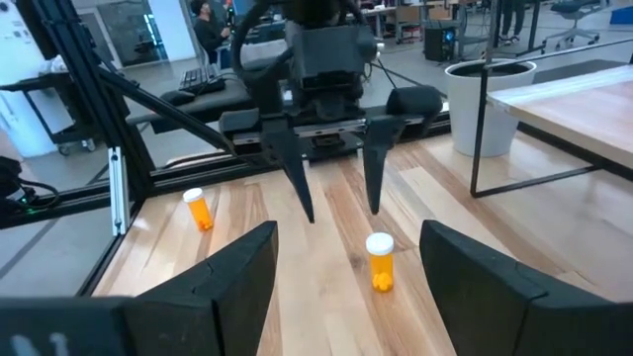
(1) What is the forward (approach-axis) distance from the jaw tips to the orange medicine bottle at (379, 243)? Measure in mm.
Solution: 173 millimetres in the pointing direction.
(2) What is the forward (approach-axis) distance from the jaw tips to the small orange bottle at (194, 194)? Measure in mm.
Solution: 329 millimetres in the pointing direction.
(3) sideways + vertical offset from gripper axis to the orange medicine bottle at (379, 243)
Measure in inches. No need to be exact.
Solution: It's 2 inches to the right and 4 inches down in the gripper's frame.
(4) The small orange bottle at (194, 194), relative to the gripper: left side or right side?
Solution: From what I can see, left.
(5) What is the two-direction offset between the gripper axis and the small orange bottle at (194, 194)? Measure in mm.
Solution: The sideways and vertical offset from the gripper's axis to the small orange bottle at (194, 194) is 193 millimetres to the left and 126 millimetres down.
